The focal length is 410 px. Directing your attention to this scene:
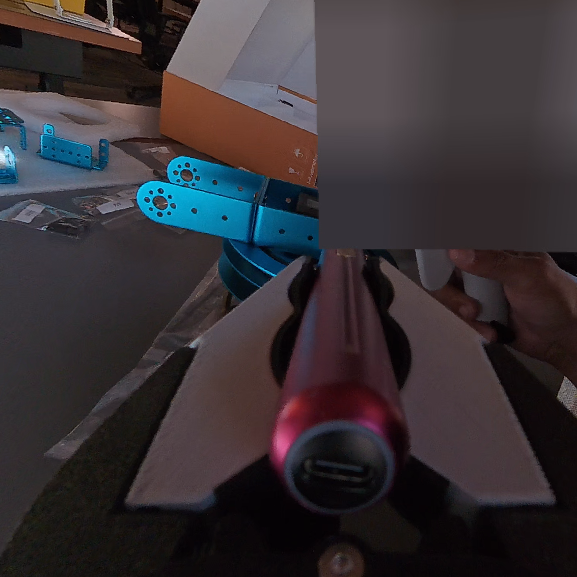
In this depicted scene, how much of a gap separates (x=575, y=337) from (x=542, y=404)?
23.5cm

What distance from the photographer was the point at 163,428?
7.7cm

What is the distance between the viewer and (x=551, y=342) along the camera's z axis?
0.262 meters

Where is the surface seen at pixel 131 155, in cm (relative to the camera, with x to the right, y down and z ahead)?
(-17.8, -15.4, 52.5)

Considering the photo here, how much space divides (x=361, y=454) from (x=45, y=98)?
0.640 m

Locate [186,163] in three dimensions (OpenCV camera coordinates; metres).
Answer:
(-0.062, -0.079, 0.281)

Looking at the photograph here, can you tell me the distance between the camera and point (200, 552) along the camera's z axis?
0.205ft

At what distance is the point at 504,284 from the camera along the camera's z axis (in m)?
0.253

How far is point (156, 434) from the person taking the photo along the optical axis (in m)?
0.076

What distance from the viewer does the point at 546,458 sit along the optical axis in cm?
6.2

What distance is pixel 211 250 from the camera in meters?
0.390

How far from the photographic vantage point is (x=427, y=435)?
6.9 centimetres

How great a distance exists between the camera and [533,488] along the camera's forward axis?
0.192 ft

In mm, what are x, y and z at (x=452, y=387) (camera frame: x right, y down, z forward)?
(34, 20, 78)
